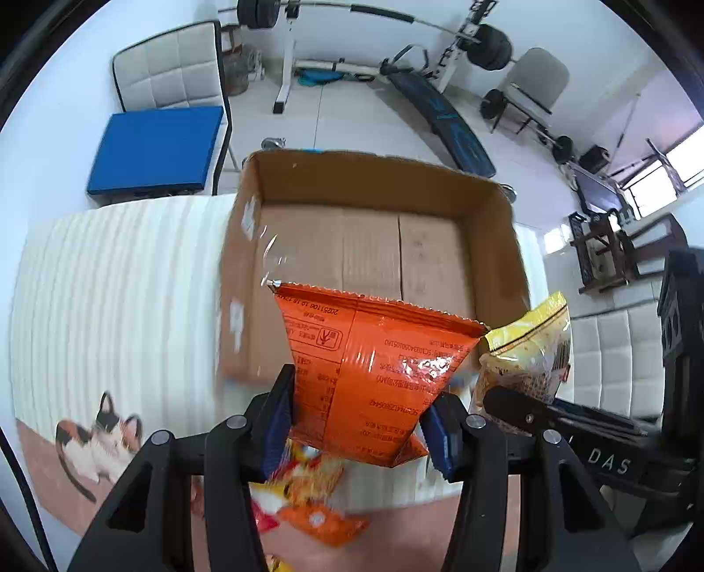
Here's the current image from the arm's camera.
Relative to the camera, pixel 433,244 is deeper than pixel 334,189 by 0.056 meters.
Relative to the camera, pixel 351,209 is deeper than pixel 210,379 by 0.068 meters.
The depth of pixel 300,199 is 0.355 meters.
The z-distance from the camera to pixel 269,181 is 0.313 meters.
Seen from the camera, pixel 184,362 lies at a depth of 0.315 meters.
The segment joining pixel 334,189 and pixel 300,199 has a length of 0.050 meters.
